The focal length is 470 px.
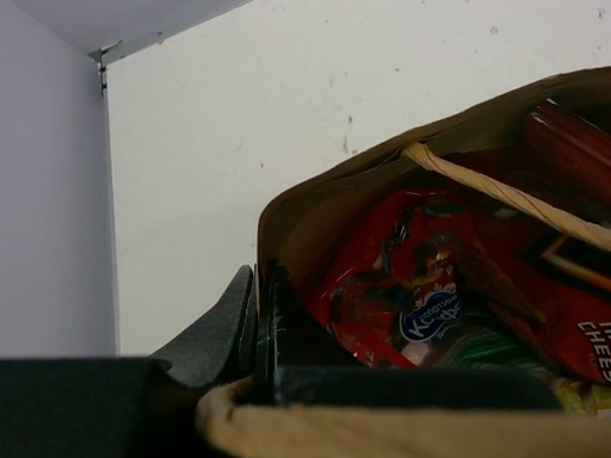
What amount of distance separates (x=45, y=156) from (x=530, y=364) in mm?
535

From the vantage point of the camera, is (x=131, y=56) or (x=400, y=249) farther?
(x=131, y=56)

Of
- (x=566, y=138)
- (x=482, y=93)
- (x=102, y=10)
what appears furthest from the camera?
(x=102, y=10)

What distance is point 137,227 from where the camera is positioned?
0.549 metres

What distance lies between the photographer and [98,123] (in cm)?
63.2

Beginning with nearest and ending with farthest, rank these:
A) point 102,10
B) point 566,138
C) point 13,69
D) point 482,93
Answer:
point 566,138
point 482,93
point 13,69
point 102,10

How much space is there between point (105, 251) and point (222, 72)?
10.42 inches

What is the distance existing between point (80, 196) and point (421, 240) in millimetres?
473

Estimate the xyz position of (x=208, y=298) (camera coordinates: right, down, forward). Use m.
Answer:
(-0.105, 0.075, 0.496)

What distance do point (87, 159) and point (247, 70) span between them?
0.244m

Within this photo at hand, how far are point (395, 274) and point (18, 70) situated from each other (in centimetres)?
52.0

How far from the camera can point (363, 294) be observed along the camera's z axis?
0.820 ft

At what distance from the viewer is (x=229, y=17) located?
576 mm

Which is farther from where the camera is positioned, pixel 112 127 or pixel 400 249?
pixel 112 127

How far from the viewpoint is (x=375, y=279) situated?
23.6cm

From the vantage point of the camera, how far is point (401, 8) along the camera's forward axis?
1.636 feet

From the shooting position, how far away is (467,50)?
463mm

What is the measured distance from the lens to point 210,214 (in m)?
0.519

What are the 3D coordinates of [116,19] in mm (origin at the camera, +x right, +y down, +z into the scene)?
(-255, -282, 608)

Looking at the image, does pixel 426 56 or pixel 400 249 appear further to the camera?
pixel 426 56

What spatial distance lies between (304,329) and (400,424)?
6.7 cm

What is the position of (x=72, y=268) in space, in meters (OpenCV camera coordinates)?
(-0.272, 0.047, 0.530)

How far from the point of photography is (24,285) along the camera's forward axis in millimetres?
466
